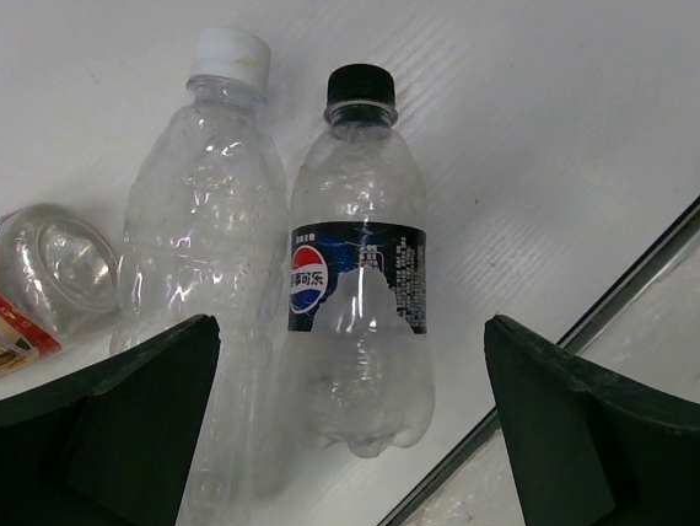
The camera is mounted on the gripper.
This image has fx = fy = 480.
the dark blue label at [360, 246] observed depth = 0.179 m
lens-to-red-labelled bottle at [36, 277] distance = 0.182 m
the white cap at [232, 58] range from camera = 0.190 m
